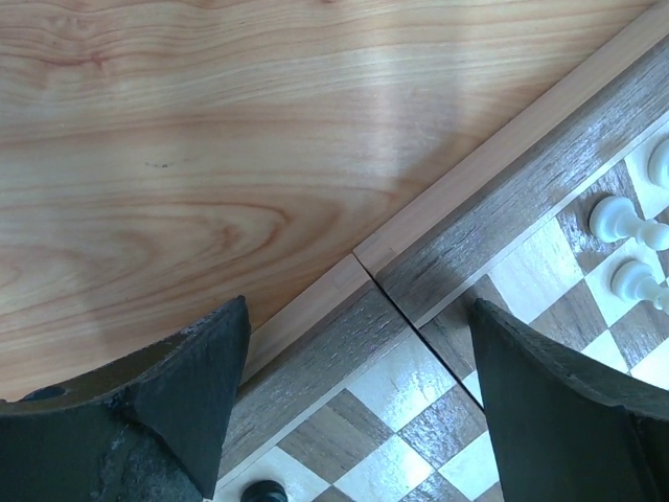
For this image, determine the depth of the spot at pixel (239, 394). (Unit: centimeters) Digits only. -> 13.8
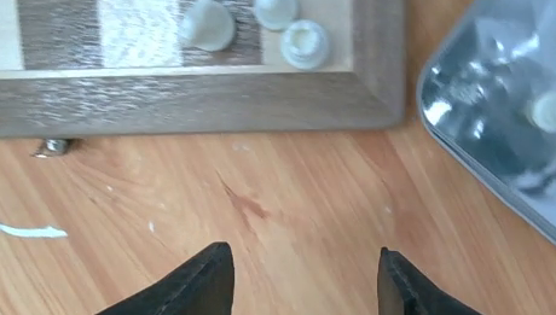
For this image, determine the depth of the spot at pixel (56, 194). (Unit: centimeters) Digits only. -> 24.1
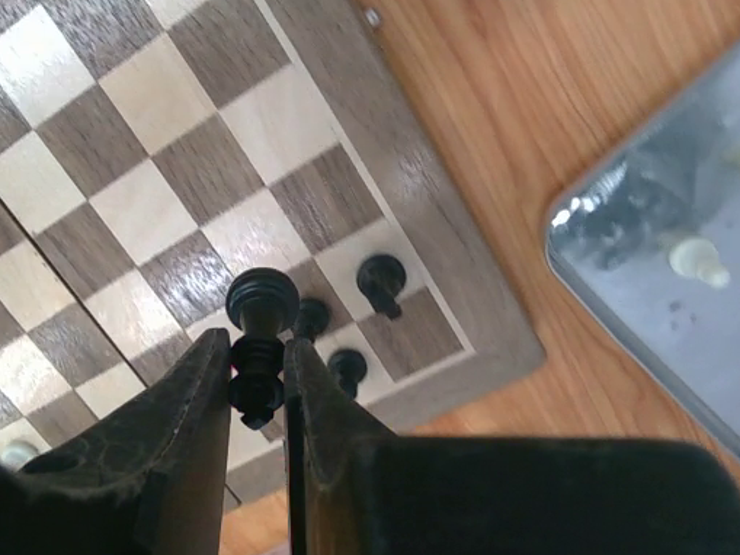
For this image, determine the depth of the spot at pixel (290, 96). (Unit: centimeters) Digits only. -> 20.6
